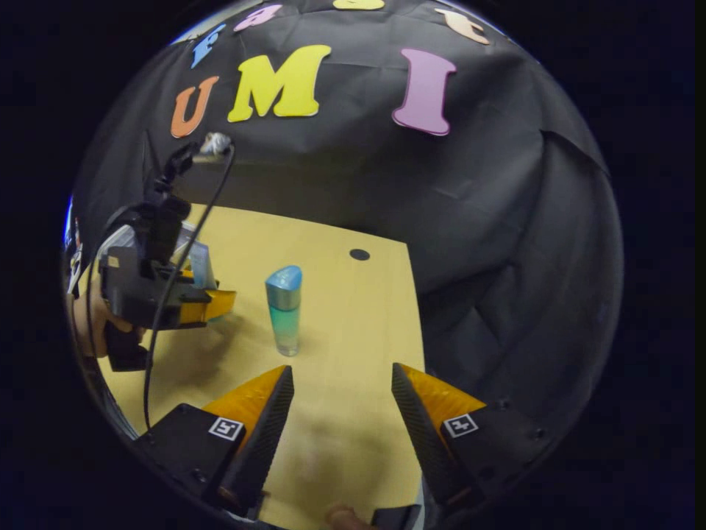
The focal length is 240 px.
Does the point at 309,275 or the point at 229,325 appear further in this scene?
the point at 309,275

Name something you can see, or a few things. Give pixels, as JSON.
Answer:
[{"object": "cable", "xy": [172, 281]}]

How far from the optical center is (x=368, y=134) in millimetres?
591

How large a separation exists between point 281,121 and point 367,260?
542mm

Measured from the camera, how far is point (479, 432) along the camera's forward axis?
58 millimetres

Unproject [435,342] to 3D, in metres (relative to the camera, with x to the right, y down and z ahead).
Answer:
(0.404, 0.412, 1.059)

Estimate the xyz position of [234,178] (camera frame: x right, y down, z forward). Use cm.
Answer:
(-38.7, -34.0, 69.6)

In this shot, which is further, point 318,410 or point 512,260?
point 512,260

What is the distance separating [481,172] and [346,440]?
788 millimetres

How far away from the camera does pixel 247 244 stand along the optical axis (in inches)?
22.56

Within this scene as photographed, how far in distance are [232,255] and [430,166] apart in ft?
1.956

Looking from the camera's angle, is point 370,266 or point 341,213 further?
point 341,213

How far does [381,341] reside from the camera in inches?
15.03

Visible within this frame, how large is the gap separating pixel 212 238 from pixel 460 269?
2.642ft

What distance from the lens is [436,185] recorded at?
0.654m

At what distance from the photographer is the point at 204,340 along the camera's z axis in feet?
0.995

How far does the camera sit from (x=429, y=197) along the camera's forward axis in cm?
68.1

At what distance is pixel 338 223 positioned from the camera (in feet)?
2.543
